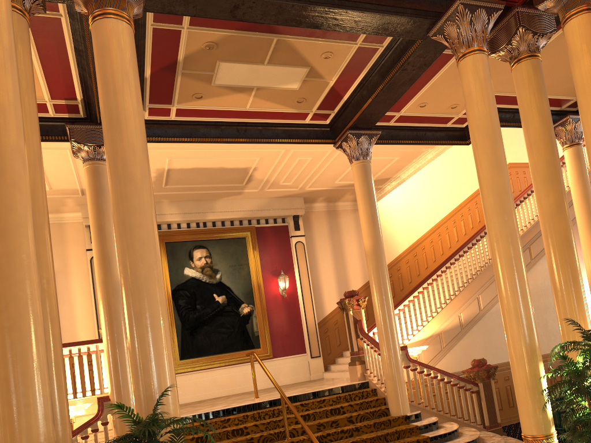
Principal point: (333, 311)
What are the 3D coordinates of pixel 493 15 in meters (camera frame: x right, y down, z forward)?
(1.80, -3.44, 5.85)

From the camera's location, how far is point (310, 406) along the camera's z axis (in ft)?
28.5

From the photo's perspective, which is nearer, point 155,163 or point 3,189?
point 3,189

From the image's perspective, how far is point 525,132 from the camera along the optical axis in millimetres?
6219

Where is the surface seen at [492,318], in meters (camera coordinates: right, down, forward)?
(3.48, 0.17, 11.08)

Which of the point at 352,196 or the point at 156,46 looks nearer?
the point at 156,46

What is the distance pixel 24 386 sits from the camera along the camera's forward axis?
3.04 meters

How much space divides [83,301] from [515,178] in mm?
13590

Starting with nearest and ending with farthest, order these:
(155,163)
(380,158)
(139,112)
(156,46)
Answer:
(139,112), (156,46), (155,163), (380,158)

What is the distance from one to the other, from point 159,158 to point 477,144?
20.7 feet

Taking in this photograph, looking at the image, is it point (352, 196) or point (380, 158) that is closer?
point (380, 158)

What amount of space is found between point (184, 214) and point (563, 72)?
8422 millimetres

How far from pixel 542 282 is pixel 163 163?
8.74m

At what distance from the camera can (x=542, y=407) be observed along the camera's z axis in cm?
550

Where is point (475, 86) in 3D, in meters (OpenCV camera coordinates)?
(1.59, -2.60, 5.81)

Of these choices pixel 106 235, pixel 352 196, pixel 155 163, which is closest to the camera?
pixel 106 235

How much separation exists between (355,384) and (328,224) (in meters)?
6.07

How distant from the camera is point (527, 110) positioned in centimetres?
615

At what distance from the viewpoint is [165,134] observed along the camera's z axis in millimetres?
7976

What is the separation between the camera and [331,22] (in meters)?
5.74

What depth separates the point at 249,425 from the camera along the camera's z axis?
7.98m

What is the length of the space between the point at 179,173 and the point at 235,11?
18.1 feet

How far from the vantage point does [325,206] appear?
46.2 ft
